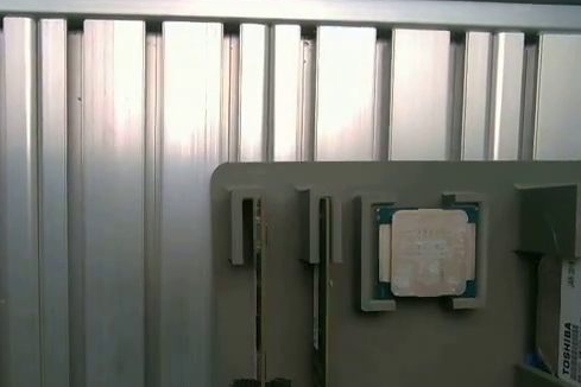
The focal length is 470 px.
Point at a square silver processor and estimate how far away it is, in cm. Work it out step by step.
Position in the image: (427, 246)
Edges: (379, 252), (474, 252)
Size in pixels = 474 - 379 = 95 px
Actual size ≈ 4.9 cm
Depth = focal length * actual size / size in pixels = 470 * 4.9 / 95 = 24.2 cm
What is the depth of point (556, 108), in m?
0.249
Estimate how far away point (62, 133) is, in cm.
24.0
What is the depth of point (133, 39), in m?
0.238
